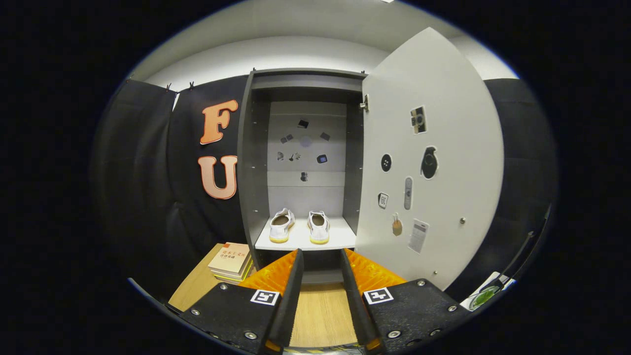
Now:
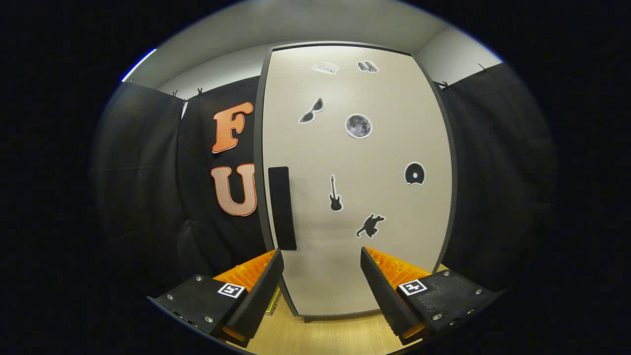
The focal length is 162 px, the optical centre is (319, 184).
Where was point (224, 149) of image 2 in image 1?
[210, 141]
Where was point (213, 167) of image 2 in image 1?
[200, 156]
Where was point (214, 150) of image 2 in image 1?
[201, 141]
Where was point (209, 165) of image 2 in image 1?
[196, 155]
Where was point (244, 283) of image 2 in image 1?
on the gripper
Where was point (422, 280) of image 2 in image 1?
on the gripper
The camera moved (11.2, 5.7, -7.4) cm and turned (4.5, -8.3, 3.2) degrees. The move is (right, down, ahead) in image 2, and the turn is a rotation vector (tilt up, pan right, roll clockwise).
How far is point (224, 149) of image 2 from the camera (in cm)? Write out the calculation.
Same point in image 1: (210, 141)
Lens distortion: too large to triangulate
Depth ≈ 78.0 cm
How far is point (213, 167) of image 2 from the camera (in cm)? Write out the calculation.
Same point in image 1: (200, 156)
Lens distortion: too large to triangulate
Depth ≈ 79.2 cm
